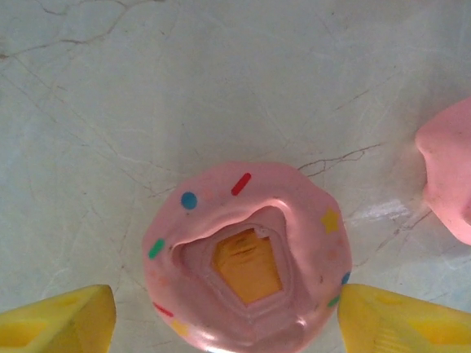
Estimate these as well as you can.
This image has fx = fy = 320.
Question: camera to the pink toy @ (247, 258) distance pls
Answer: 95 mm

Question: How wide does the pink toy @ (247, 258) measure?
Answer: 59 mm

